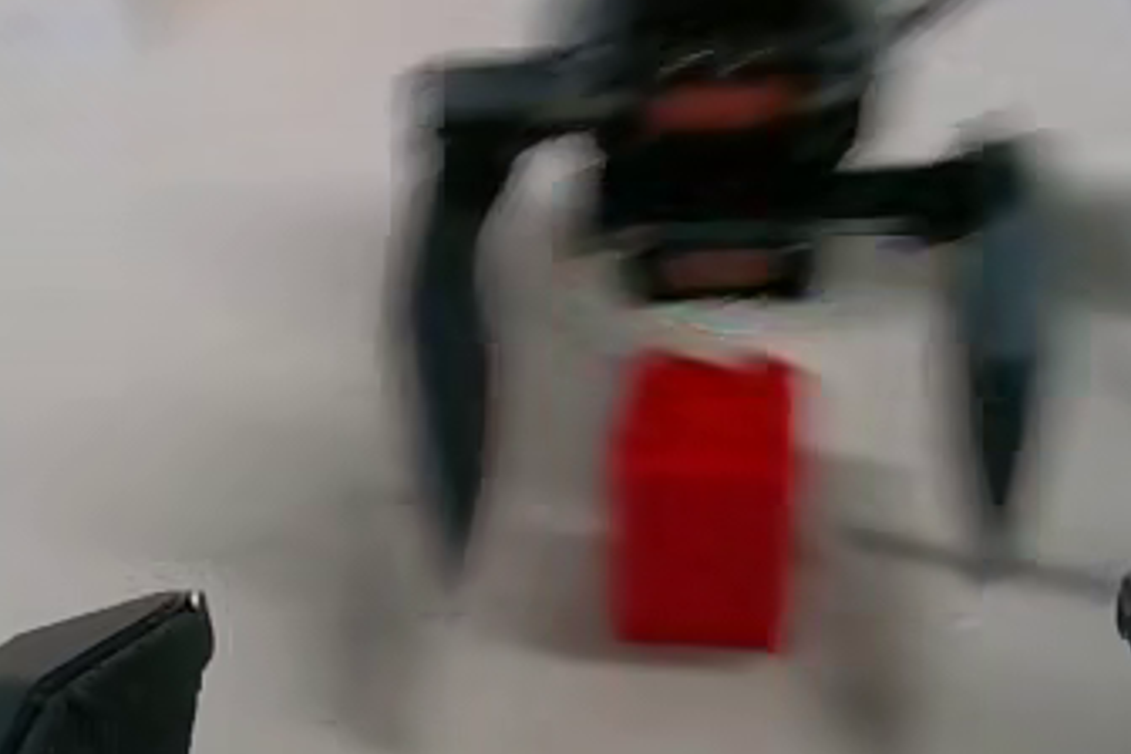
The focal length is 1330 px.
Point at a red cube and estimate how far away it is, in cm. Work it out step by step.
Position in the image: (701, 499)
Opposite edges: (703, 358), (703, 647)
Apparent size = 647 - 358 = 289 px
Physical size ~ 4.7 cm
Depth = focal length * physical size / apparent size = 1330 * 4.7 / 289 = 21.6 cm
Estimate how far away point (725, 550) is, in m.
0.206
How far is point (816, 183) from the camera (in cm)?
23.3
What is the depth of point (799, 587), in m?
0.239
